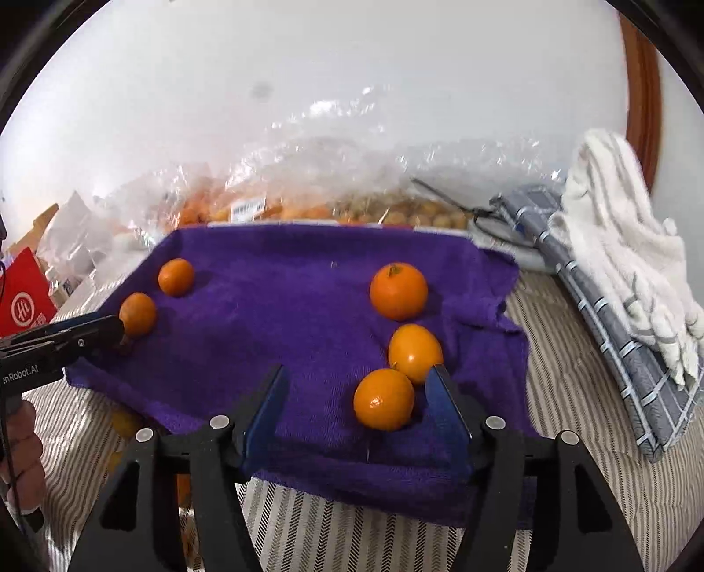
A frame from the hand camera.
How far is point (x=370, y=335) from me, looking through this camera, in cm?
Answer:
18.8
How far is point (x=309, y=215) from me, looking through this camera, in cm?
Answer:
29.7
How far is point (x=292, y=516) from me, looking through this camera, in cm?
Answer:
10.2
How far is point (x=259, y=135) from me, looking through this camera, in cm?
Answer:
32.9
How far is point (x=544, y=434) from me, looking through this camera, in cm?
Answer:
12.4
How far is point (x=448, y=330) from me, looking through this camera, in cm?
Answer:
18.0
